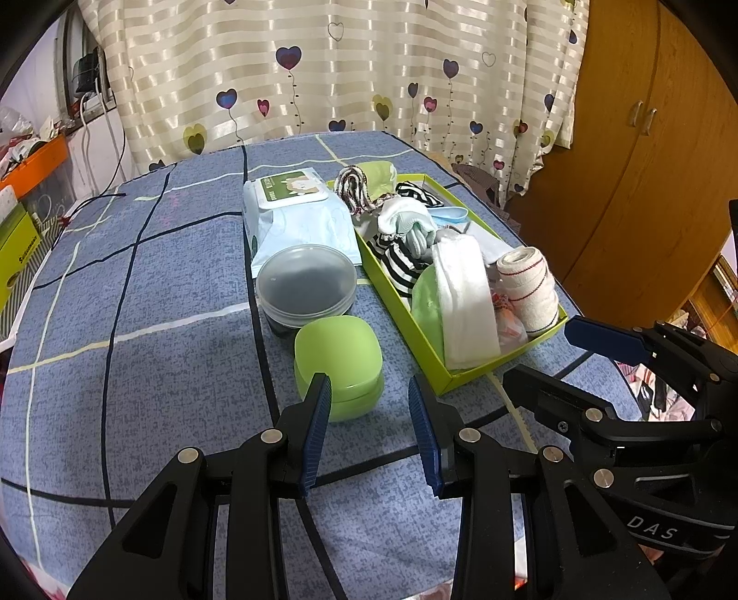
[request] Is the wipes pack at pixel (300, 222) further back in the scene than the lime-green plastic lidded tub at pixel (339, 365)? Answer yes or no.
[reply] Yes.
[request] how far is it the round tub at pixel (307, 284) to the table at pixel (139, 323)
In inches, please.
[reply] About 7 inches apart.
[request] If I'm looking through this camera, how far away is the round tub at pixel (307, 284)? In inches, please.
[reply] 8 inches from the camera.
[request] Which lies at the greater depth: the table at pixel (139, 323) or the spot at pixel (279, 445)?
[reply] The table at pixel (139, 323), it's more distant.
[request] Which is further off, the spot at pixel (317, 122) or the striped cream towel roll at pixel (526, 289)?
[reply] The spot at pixel (317, 122) is farther.
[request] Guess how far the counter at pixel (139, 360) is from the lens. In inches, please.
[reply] Roughly 8 inches from the viewpoint.
